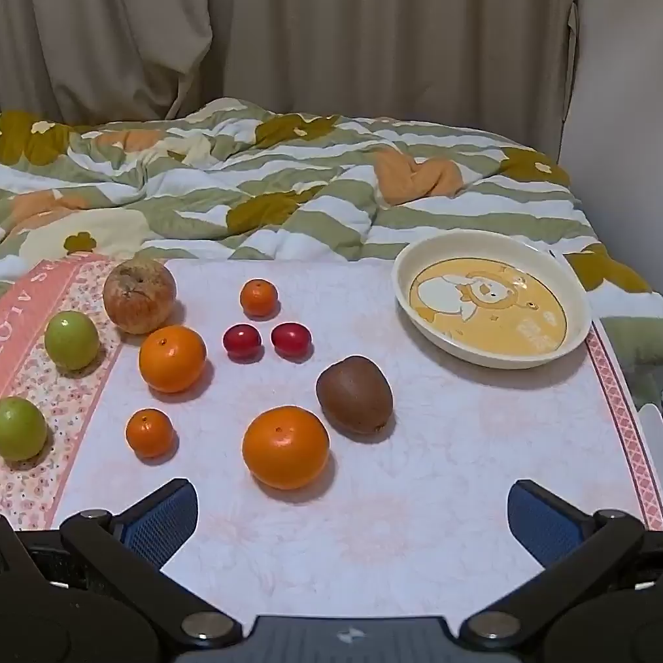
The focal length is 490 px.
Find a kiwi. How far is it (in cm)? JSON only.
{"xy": [354, 395], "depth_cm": 36.0}
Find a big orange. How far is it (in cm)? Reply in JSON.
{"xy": [285, 442], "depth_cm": 31.7}
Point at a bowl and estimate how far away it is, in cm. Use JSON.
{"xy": [496, 301], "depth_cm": 48.4}
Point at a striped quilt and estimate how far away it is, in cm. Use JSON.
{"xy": [235, 180], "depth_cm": 104.5}
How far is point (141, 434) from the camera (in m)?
0.338
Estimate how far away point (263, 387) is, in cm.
40.6
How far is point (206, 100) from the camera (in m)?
1.378
